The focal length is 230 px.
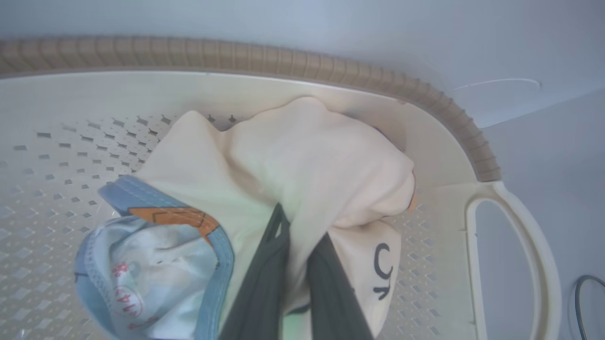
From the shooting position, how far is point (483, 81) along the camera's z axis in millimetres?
156

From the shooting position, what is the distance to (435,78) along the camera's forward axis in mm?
143

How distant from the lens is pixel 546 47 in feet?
0.400

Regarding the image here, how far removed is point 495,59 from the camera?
128mm

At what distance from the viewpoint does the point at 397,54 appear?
0.109 meters

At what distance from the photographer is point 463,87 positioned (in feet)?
0.524

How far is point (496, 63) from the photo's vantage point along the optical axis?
0.437ft

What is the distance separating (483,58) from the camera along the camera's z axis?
12.5 cm
